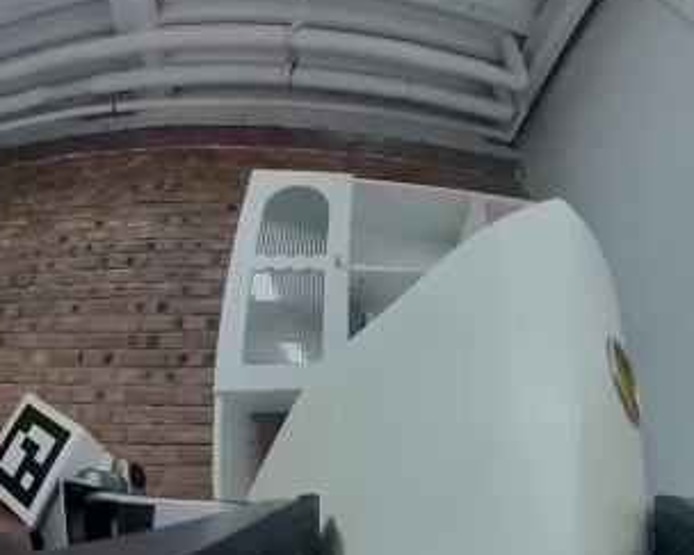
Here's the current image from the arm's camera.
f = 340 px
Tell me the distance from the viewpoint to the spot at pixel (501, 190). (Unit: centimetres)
159.3 cm
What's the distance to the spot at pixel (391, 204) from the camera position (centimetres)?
116.3 cm
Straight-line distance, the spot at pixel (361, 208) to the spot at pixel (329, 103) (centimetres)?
65.6 cm
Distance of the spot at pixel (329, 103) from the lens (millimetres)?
1542 mm
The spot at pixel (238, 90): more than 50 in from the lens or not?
Yes
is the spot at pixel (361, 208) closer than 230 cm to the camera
Yes
